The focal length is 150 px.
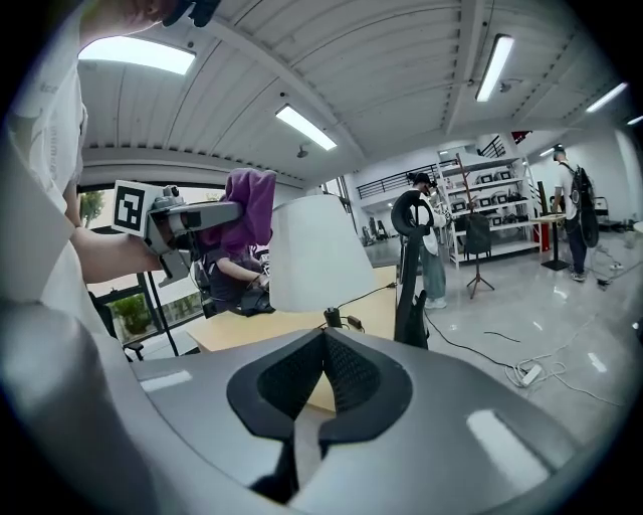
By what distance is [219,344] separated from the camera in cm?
47.4

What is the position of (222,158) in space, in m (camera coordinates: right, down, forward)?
(-1.782, -1.697, 2.124)

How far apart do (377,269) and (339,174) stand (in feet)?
11.353

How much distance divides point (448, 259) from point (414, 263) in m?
3.515

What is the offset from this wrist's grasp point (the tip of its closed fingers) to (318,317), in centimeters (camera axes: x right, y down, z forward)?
(-1.1, 19.5, 46.7)

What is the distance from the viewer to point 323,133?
1.790 metres

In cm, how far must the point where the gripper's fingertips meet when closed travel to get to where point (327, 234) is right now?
14.3

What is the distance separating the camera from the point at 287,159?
9.442 feet

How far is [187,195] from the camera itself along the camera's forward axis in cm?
196.3

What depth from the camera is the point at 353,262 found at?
0.746ft

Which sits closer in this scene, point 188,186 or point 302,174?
point 188,186

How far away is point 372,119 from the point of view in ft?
6.626

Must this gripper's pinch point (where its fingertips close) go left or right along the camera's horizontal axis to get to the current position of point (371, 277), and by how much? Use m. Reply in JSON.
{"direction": "right", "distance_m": 0.086}

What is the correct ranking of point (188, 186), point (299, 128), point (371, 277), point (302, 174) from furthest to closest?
point (302, 174) > point (188, 186) > point (299, 128) > point (371, 277)

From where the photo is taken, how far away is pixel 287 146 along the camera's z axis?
2.444 meters

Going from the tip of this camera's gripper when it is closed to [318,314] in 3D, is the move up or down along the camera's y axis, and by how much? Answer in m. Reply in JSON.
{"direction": "down", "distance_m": 0.192}

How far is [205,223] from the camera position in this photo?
6.68 inches

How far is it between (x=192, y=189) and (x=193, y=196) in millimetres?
135

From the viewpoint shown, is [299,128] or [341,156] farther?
[341,156]

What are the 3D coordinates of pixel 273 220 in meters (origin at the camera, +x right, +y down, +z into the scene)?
(-0.084, -0.057, 0.246)

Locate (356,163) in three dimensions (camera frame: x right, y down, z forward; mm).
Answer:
(815, -2278, 3425)

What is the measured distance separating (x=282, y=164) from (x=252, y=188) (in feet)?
11.532

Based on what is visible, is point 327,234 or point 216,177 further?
point 216,177

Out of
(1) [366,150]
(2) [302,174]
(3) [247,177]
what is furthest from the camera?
(2) [302,174]

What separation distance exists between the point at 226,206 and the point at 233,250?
0.074 m

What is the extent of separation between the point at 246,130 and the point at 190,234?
2543 millimetres

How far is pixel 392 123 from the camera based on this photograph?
2.154 m
